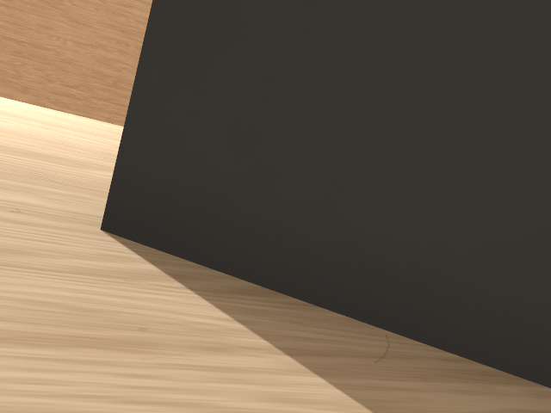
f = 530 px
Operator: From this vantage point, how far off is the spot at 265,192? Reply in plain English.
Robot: The spot at 265,192 has a depth from the camera of 20.6 centimetres.
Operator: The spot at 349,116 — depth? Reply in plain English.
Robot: In camera coordinates, the spot at 349,116 has a depth of 19.6 centimetres.
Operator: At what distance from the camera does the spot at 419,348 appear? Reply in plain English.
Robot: The z-distance from the camera to the spot at 419,348 is 19.4 centimetres.
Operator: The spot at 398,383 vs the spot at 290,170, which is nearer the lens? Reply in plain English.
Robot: In this photo, of the spot at 398,383 and the spot at 290,170, the one closer to the camera is the spot at 398,383.
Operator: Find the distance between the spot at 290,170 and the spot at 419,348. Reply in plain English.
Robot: The distance separating the spot at 290,170 and the spot at 419,348 is roughly 8.1 centimetres.
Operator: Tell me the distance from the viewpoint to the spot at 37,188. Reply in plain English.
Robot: Measured from the camera, the spot at 37,188 is 25.7 centimetres away.
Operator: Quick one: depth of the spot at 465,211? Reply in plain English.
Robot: Measured from the camera, the spot at 465,211 is 19.1 centimetres away.
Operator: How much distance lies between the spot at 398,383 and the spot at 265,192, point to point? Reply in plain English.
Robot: distance from the spot at 398,383 to the spot at 265,192 is roughly 8.5 centimetres
